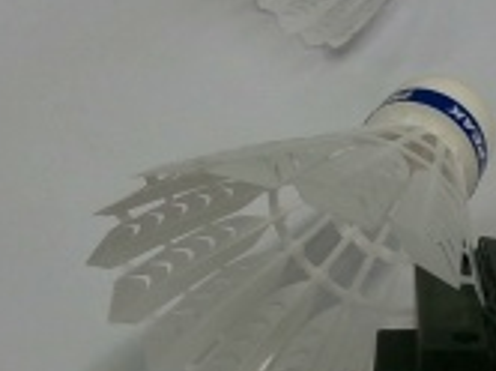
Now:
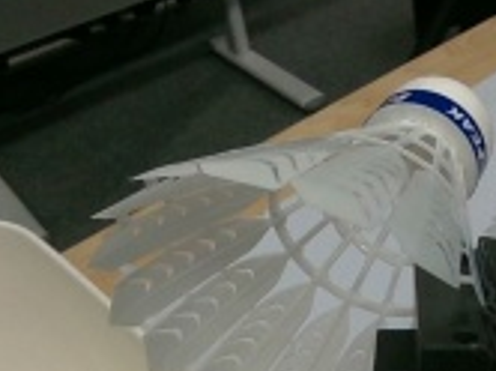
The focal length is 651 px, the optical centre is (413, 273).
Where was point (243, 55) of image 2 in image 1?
out of view
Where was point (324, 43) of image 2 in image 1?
out of view
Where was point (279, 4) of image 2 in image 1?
out of view
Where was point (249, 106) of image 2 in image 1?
out of view
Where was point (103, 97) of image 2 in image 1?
out of view
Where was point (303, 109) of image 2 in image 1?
out of view
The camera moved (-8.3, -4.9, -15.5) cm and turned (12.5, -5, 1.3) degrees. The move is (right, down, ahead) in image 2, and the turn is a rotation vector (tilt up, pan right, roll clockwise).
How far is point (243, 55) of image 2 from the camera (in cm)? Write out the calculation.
Match in image 1: out of view, so can't triangulate
Estimated depth ≈ 185.8 cm
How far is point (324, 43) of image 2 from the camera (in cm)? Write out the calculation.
Match in image 1: out of view, so can't triangulate
Estimated depth ≈ 200.5 cm
